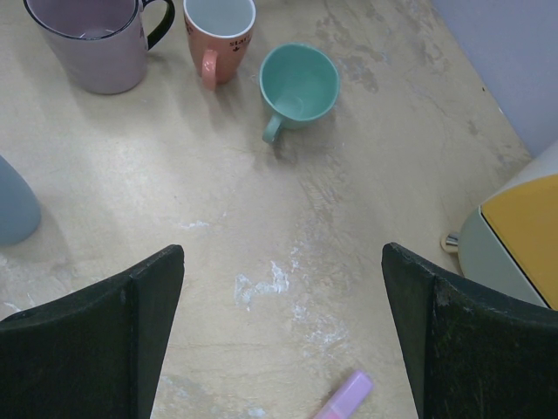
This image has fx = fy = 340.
Operator: How far in front of the tool tip does the black handle sit along the approach axis, ignoring sideways offset? Answer in cm. Round it.
Robot: 30 centimeters.
Operator: Estimate the left/right move needed to align the gripper with the cup at pixel (220, 25). Answer in cm. Round it.
Robot: 7 centimeters to the left.
Operator: Operator check: the black handle left or right of TCP?
Robot: Left.
Operator: If the end effector travels 20 centimeters straight along where it's pointed, does it stop short of the cup at pixel (220, 25)?
Robot: Yes.
